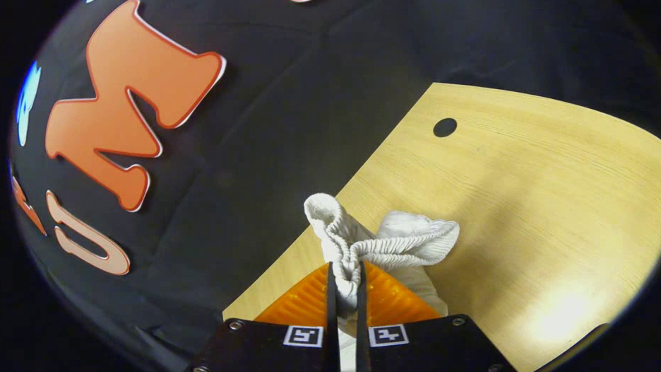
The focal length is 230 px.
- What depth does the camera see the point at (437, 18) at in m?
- 0.370 metres
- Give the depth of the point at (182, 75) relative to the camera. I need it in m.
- 0.242 metres
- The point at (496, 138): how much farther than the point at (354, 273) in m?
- 0.169 metres
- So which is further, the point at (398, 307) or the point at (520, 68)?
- the point at (520, 68)
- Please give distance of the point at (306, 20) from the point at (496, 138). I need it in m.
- 0.395 metres
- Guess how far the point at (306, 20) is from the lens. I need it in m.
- 0.281 metres
